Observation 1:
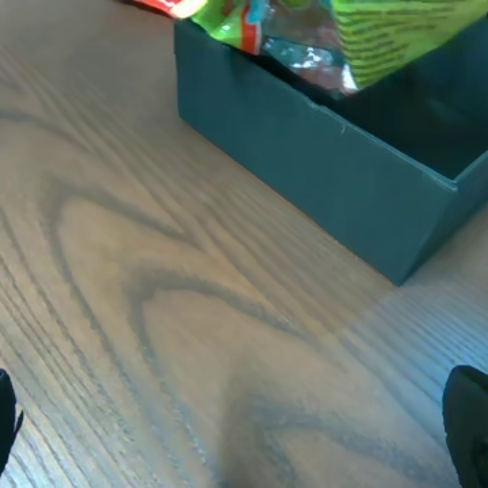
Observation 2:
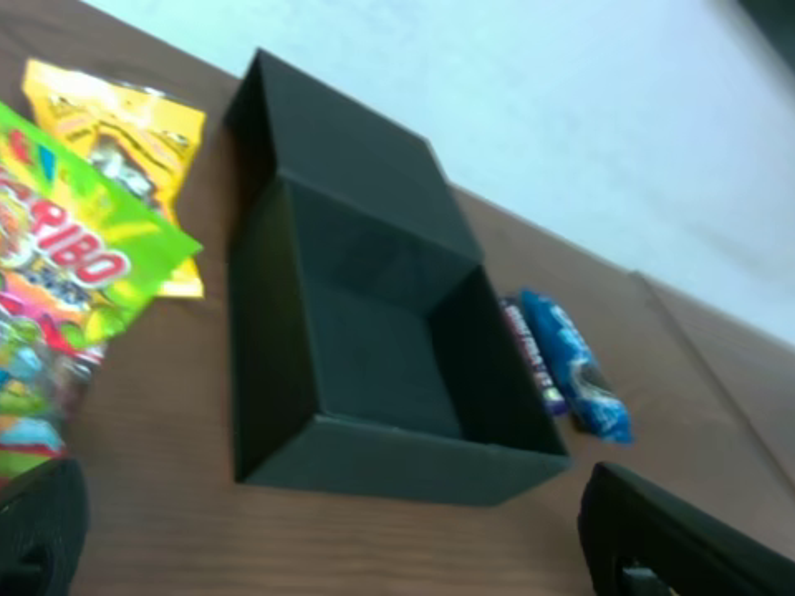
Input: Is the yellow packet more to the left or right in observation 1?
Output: right
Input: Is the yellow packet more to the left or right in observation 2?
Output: left
